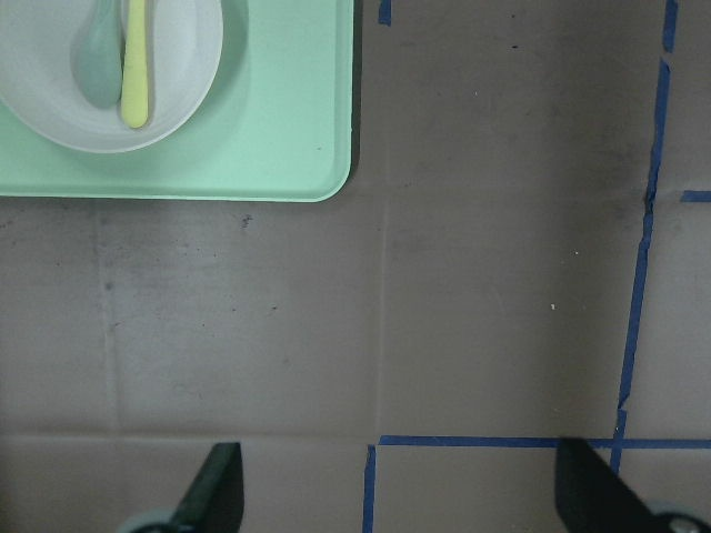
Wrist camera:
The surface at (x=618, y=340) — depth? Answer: 18.6 inches
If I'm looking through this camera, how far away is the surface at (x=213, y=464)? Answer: 5.2 inches
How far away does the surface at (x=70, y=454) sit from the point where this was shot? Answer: 19.4 inches
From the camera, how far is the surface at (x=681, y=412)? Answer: 19.2 inches
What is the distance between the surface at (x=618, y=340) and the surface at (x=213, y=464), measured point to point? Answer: 17.3 inches
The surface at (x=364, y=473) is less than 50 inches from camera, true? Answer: yes
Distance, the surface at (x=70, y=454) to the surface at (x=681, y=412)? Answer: 23.0 inches
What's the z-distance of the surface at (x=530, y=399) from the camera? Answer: 19.1 inches
